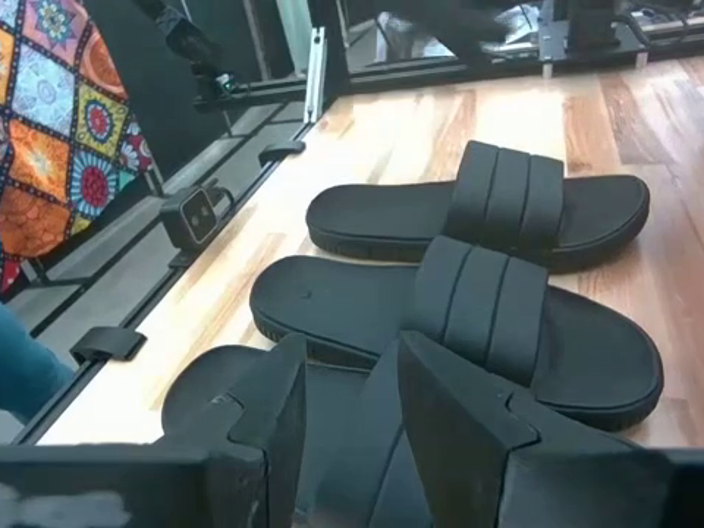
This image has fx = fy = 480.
As for point 264,25 and the slides located at 481,317, the farther away is point 264,25.
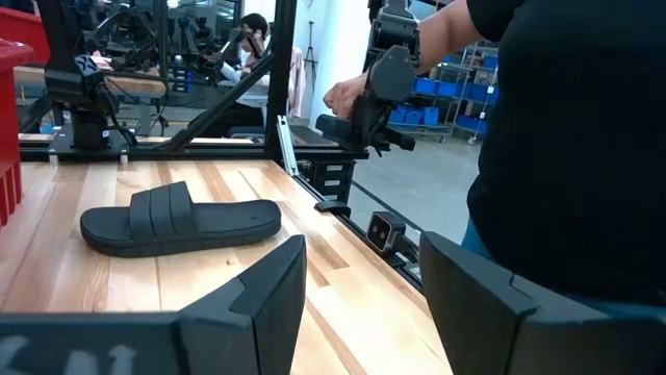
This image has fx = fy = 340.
As for the person located at 563,156 and point 61,159, the farther away is point 61,159.
